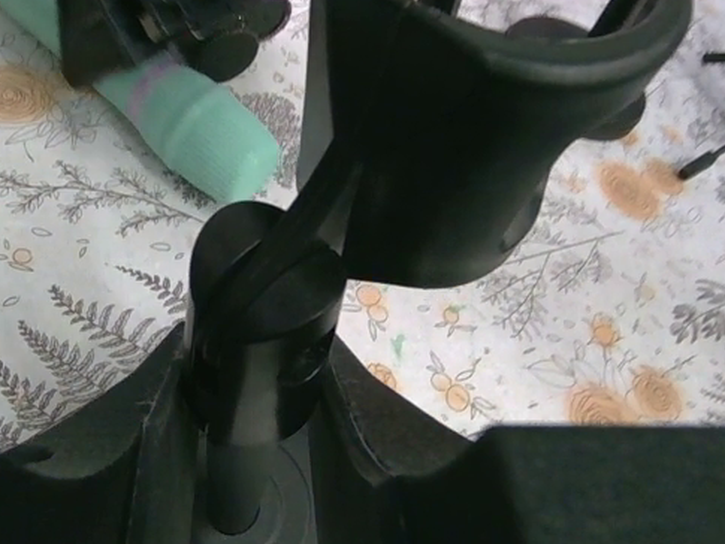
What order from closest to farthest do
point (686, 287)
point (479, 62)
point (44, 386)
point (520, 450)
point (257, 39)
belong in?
point (520, 450)
point (479, 62)
point (44, 386)
point (257, 39)
point (686, 287)

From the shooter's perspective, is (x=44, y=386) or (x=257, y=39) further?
(x=257, y=39)

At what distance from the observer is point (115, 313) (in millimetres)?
255

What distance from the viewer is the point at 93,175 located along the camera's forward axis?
0.930 feet

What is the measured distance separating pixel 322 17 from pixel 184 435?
0.212 ft

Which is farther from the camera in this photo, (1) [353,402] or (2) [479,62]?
(1) [353,402]

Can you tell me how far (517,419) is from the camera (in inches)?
12.10

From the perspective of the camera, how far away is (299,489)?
217 millimetres

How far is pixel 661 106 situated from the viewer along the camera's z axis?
503 mm

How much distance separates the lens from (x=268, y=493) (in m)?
0.21

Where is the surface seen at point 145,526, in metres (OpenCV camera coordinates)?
(-0.023, 0.027, 0.066)

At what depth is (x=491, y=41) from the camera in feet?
0.20

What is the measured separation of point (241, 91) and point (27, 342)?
0.596 feet

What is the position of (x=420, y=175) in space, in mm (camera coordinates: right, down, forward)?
(6, -11, 75)

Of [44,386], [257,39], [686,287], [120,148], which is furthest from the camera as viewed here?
[686,287]

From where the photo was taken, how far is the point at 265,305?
0.09 metres

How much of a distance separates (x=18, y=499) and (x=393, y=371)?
259 millimetres

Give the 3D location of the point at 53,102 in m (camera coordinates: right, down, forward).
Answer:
(-0.152, -0.084, 0.295)

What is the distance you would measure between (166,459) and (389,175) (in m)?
0.04

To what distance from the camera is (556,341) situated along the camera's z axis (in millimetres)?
341

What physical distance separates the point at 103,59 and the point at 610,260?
295 millimetres

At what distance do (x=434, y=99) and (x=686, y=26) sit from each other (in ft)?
0.10
